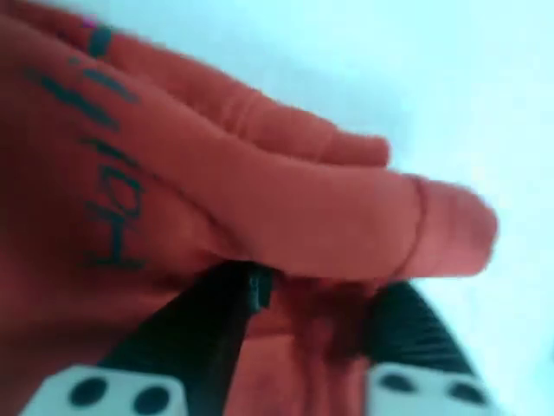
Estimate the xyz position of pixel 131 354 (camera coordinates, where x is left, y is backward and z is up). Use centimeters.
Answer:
(3.4, -8.5, -3.2)

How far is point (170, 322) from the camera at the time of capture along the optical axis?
0.10 metres

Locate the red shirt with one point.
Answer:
(260, 199)

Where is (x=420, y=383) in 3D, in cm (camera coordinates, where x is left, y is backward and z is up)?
(-2.6, -7.7, -3.4)

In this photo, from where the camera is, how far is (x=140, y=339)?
90 millimetres

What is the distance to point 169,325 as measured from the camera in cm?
9.5

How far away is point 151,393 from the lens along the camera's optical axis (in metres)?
0.07

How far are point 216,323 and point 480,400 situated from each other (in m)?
0.06

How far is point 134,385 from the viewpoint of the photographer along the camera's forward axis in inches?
2.96

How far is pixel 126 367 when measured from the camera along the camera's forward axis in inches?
3.20

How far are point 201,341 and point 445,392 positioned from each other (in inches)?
2.08

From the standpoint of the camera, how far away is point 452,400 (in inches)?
2.93

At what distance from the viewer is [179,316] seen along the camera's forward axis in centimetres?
9.8
